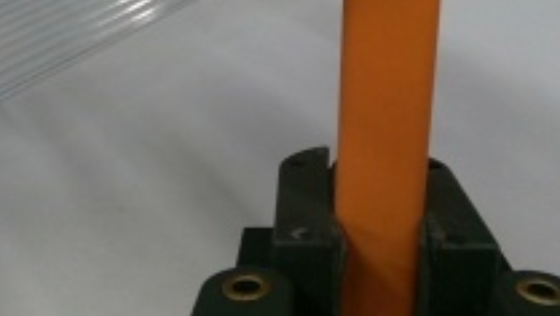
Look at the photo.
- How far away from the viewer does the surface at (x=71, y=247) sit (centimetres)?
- 20.9 centimetres
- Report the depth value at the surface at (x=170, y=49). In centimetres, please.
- 28.5 centimetres
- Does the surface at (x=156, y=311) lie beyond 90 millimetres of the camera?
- Yes
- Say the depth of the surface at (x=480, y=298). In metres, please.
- 0.073 metres
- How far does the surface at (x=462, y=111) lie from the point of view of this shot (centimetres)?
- 23.3 centimetres
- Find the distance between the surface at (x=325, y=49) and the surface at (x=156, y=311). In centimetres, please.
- 14.4 centimetres
